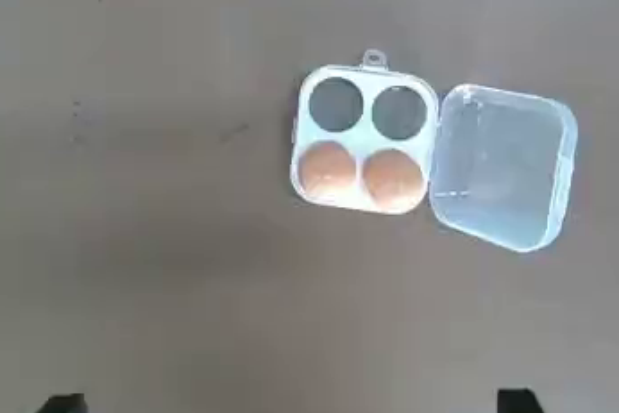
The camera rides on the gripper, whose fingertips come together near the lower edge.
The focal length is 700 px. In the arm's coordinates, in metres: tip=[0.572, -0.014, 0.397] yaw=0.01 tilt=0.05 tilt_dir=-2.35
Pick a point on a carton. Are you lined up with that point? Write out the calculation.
Carton: pixel (365, 136)
Where the gripper would land: (344, 155)
Offset right in the picture ~ 0.015 m
Offset up in the picture ~ 0.012 m
Picture right, in the arm's axes = (cos(yaw), sin(yaw)) = (cos(0.01), sin(0.01)) = (1.000, 0.010)
Picture up, in the arm's axes = (-sin(yaw), cos(yaw)) = (-0.010, 1.000)
Move = offset right * picture right + offset up * picture up = 0.015 * (1.000, 0.010) + 0.012 * (-0.010, 1.000) = (0.015, 0.012) m
Target = tip + move = (0.572, -0.014) + (0.015, 0.012) = (0.587, -0.002) m
Length of the move = sqrt(0.015**2 + 0.012**2) = 0.019 m
Lined up (within 0.02 m)? 0.019 < 0.02, so yes
